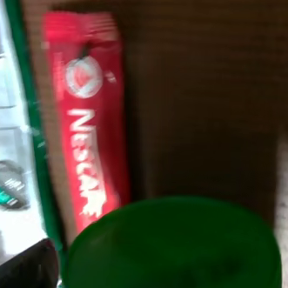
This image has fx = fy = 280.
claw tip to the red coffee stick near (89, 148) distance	2.1 in
